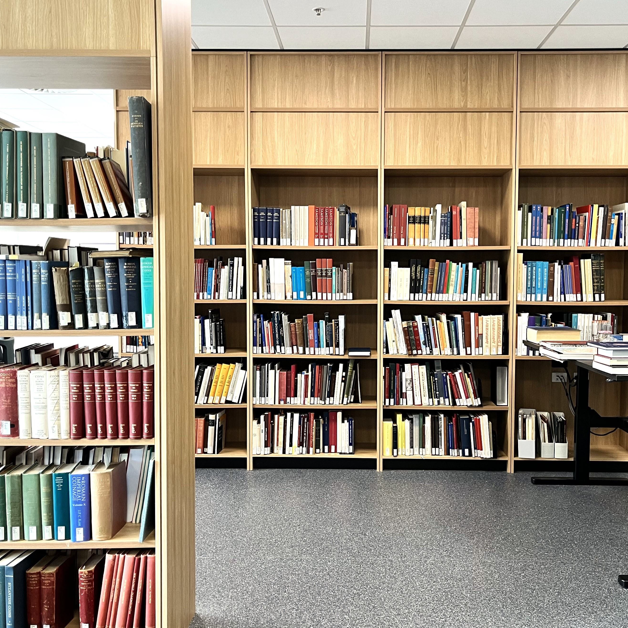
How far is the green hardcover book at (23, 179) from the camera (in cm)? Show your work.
Edges: (22, 130), (22, 218)
Real size ~ 28.0 cm
Size in pixels = 218 - 130 = 88 px
Focal length ~ 630 px
Depth = focal length * real size / size in pixels = 630 * 28.0 / 88 = 200.5 cm
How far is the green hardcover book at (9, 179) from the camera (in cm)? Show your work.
Edges: (8, 130), (8, 218)
Real size ~ 28.0 cm
Size in pixels = 218 - 130 = 88 px
Depth = focal length * real size / size in pixels = 630 * 28.0 / 88 = 200.5 cm
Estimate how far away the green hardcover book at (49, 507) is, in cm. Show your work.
Edges: (49, 465), (44, 540)
Real size ~ 24.8 cm
Size in pixels = sqrt((49 - 44)**2 + (540 - 465)**2) = 75 px
Depth = focal length * real size / size in pixels = 630 * 24.8 / 75 = 208.3 cm
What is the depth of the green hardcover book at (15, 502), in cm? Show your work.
Edges: (17, 465), (11, 541)
Real size ~ 25.2 cm
Size in pixels = sqrt((17 - 11)**2 + (541 - 465)**2) = 76 px
Depth = focal length * real size / size in pixels = 630 * 25.2 / 76 = 208.9 cm
